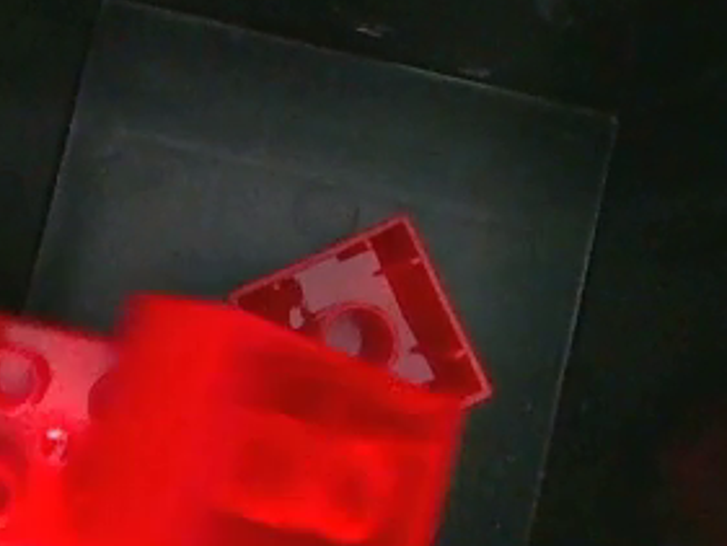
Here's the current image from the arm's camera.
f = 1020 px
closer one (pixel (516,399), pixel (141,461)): pixel (141,461)
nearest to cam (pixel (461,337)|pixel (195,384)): pixel (195,384)
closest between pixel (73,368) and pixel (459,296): pixel (73,368)
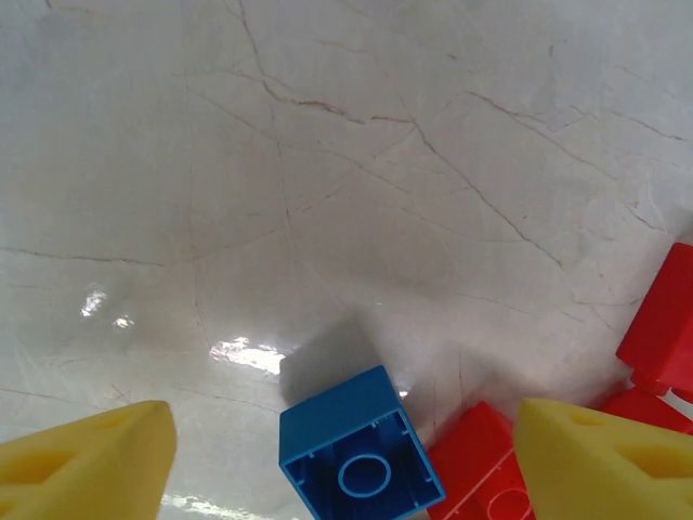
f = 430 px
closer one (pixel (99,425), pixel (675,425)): pixel (99,425)
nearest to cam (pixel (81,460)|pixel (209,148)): pixel (81,460)
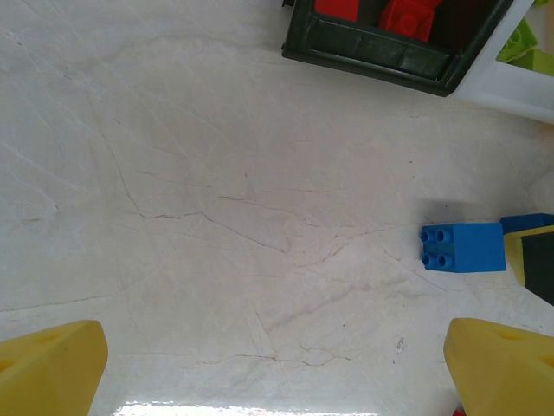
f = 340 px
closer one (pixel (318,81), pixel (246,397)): pixel (246,397)
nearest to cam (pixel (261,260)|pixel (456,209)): pixel (261,260)
